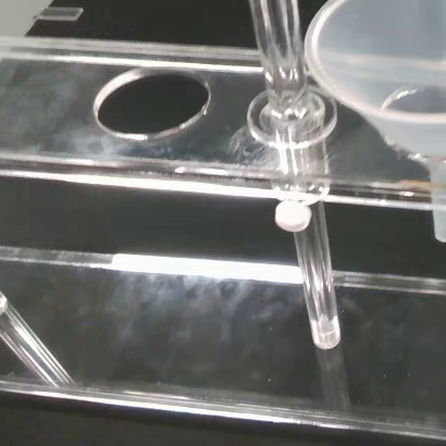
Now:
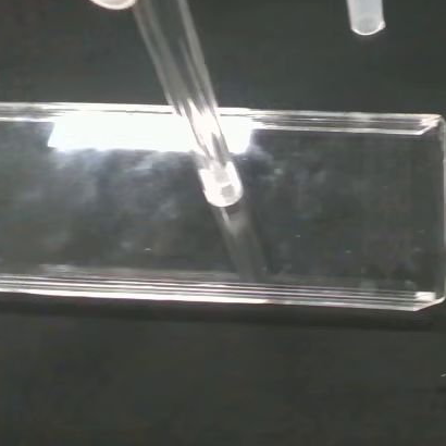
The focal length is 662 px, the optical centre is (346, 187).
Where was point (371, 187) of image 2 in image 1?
[441, 339]
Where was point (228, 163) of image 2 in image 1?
[334, 317]
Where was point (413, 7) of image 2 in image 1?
out of view
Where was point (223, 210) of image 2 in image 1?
[325, 351]
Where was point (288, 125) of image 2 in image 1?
[375, 285]
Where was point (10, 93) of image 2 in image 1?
[166, 251]
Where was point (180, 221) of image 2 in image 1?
[293, 359]
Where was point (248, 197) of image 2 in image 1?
[343, 342]
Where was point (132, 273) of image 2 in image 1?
[257, 399]
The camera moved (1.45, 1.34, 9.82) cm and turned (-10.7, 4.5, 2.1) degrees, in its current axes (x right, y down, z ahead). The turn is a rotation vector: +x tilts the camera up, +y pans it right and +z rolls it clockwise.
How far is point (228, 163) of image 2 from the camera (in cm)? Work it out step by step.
Same point in image 1: (334, 317)
Lens distortion: small
Without the rotation = (334, 317) rotated by (10.7, -4.5, -2.1) degrees = (285, 193)
Parallax in x = 285 - 228 = 57 px
Pixels from centre = 285 - 346 = -61 px
Depth = (focal length × move right - pixels from centre × move ahead) / parallax = (662 × 1.45 - (-61) × 9.82) / 57 = (959.9 - (-599.02)) / 57 = 1558.92 / 57 = 27.3 cm
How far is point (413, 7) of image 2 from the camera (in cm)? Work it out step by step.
Same point in image 1: out of view, so can't triangulate
Depth ≈ 36.7 cm
